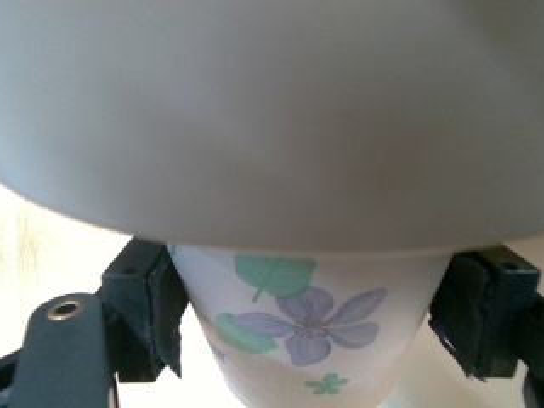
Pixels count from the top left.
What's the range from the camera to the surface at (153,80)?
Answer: 3.9 centimetres
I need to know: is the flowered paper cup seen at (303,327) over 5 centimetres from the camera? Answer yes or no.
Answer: yes
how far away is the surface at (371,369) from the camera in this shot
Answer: 8.0 centimetres
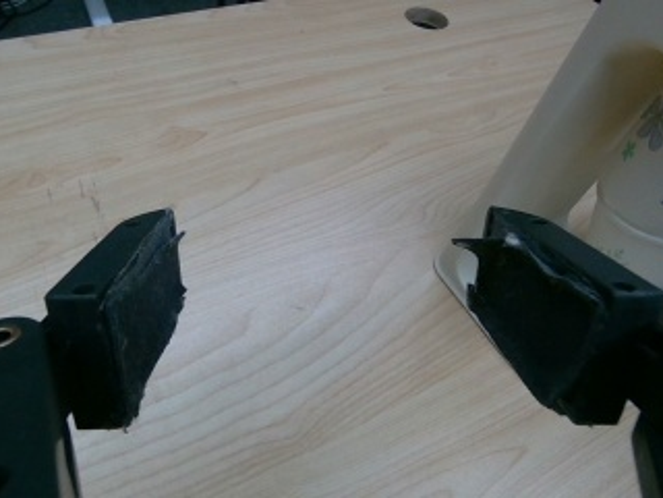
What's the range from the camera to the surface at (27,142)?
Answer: 31.4 centimetres
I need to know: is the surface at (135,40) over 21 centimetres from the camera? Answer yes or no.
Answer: yes
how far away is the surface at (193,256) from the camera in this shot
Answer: 28.0 centimetres
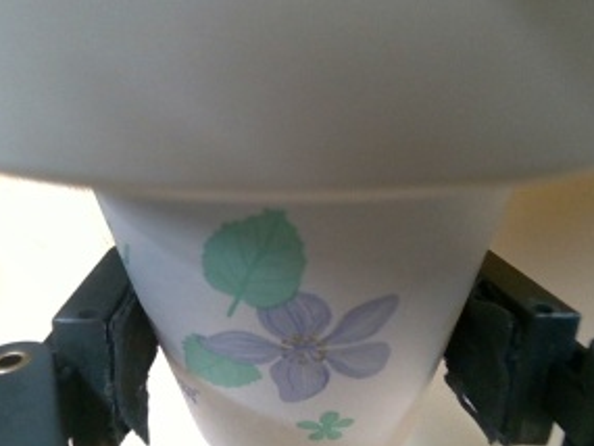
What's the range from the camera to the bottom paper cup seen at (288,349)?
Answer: 6.3 centimetres
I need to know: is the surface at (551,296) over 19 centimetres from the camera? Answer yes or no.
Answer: no
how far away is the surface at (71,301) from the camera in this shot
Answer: 7.0 centimetres
